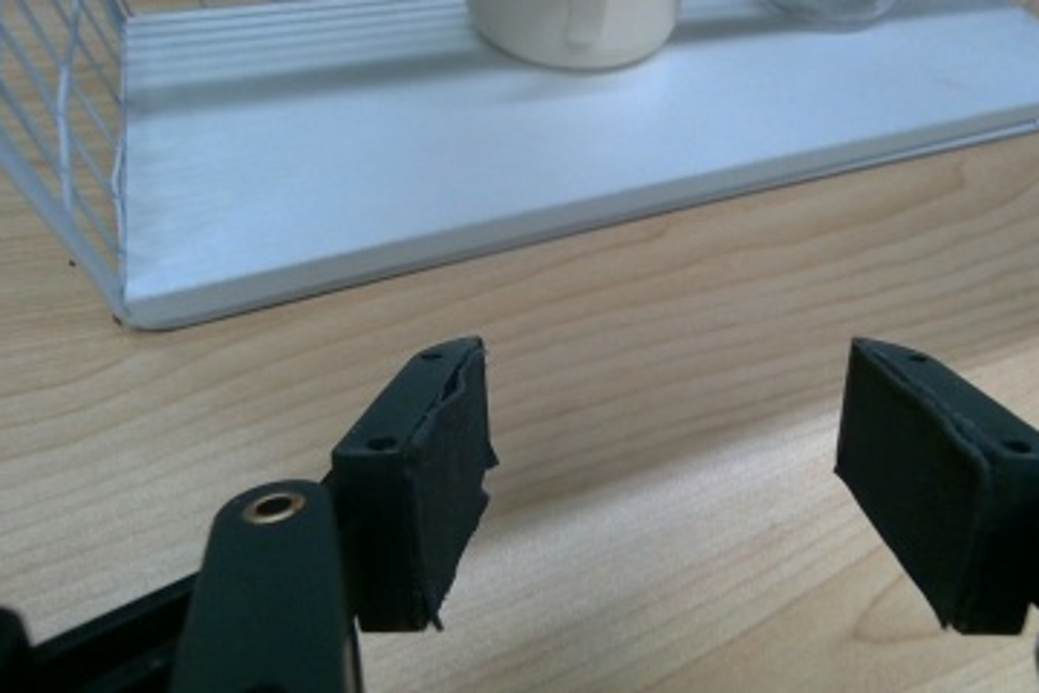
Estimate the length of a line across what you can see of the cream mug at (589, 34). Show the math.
Actual size ≈ 6.9 cm
Edge pixels: (483, 34), (668, 34)
Size in the image = 668 - 483 = 185 px
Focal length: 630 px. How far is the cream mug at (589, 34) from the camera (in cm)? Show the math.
Depth = focal length × actual size / size in the image = 630 × 6.9 / 185 = 23.5 cm
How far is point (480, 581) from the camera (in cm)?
13.5
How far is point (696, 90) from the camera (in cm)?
23.6
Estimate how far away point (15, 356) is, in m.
0.16
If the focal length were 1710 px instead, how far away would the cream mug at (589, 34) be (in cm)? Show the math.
Depth = focal length × actual size / size in the image = 1710 × 6.9 / 185 = 63.8 cm
